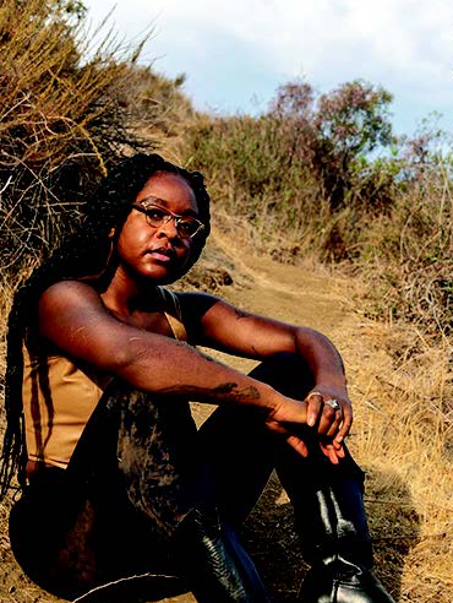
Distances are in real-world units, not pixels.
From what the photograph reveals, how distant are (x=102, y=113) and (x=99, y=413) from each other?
11.8ft

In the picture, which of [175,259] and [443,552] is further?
[443,552]

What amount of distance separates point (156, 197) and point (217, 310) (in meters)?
0.56

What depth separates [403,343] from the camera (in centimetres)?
597

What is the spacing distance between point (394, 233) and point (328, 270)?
1229 millimetres

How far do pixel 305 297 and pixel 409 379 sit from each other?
1.77 metres

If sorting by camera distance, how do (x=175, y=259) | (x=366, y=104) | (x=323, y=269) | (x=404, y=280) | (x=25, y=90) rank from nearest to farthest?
(x=175, y=259)
(x=25, y=90)
(x=404, y=280)
(x=323, y=269)
(x=366, y=104)

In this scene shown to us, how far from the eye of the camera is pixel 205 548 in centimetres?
212

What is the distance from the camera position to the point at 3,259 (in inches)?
190

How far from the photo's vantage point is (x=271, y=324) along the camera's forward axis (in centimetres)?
295

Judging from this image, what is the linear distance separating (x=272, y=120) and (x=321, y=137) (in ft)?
2.18

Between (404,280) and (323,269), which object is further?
(323,269)

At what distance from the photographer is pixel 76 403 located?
2430 millimetres

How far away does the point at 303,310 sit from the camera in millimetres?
6568

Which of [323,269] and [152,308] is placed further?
[323,269]

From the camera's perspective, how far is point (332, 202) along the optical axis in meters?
8.99

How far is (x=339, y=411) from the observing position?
2493 mm

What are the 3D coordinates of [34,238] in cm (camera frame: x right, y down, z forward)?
(-115, -38, 504)

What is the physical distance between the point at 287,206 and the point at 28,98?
4.04 meters

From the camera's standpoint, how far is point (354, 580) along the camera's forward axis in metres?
2.51

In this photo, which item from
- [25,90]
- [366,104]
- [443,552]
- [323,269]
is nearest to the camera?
[443,552]

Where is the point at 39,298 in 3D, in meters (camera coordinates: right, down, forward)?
(-0.54, -0.01, 2.44)

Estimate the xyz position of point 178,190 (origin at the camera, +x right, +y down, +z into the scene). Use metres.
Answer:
(-0.15, -0.34, 2.61)
